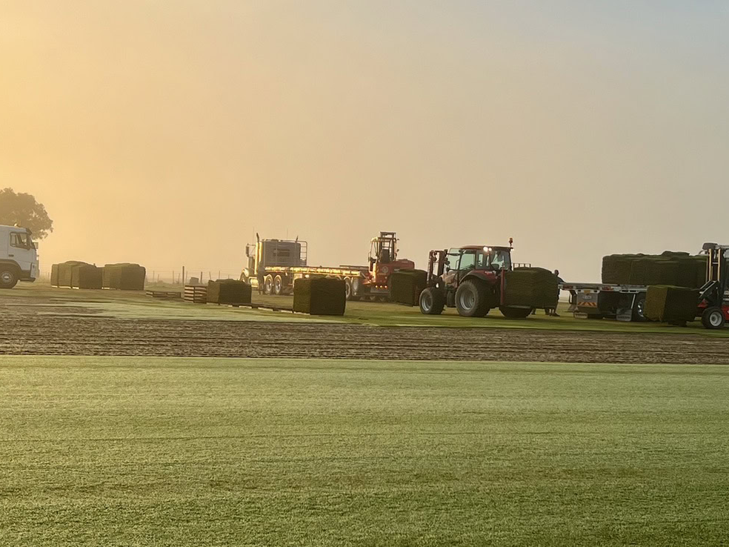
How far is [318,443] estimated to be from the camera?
7025mm

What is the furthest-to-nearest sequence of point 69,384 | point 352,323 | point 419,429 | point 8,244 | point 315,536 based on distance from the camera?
1. point 8,244
2. point 352,323
3. point 69,384
4. point 419,429
5. point 315,536

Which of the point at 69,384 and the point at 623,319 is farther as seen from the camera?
the point at 623,319

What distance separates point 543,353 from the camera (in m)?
15.8

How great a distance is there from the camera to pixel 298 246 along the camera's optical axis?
166ft

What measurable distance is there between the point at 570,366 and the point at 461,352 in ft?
7.52

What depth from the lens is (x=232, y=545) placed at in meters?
4.49

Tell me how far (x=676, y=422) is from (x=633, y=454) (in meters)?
1.86

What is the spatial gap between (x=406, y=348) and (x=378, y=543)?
11117 millimetres

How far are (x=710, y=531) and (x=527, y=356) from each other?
9946 mm

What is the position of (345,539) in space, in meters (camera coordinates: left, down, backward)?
(0.09, 1.28, -4.65)

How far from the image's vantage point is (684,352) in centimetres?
1710

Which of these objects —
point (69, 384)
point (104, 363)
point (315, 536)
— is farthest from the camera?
point (104, 363)

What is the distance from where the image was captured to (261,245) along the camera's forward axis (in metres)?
50.0

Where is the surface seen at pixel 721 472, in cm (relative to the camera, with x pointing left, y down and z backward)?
(-243, 136, -650)

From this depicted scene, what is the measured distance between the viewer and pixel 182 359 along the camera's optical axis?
41.3 ft

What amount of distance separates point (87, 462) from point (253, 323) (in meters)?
15.0

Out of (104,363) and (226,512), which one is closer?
(226,512)

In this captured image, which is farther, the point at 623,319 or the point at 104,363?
the point at 623,319

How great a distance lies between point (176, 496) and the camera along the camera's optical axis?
17.5 feet

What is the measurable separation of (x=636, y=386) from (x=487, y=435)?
14.3 feet

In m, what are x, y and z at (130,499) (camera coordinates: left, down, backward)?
(1.27, 1.22, -5.26)

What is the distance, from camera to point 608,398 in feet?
33.2
